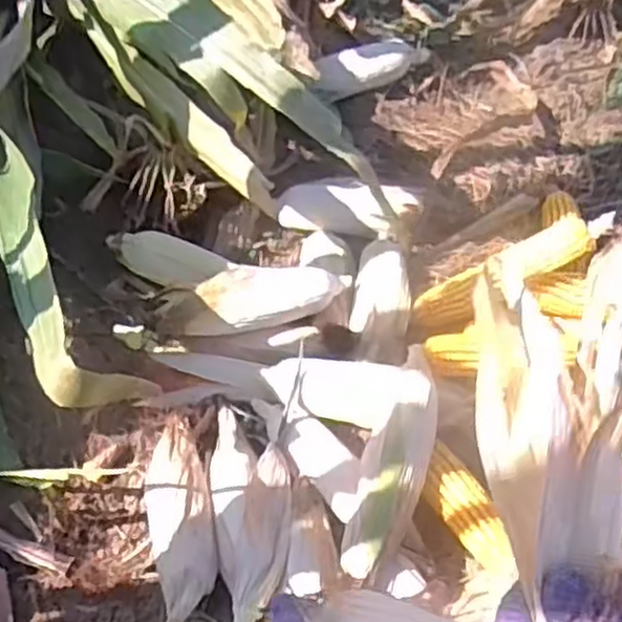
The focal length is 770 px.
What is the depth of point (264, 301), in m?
0.893
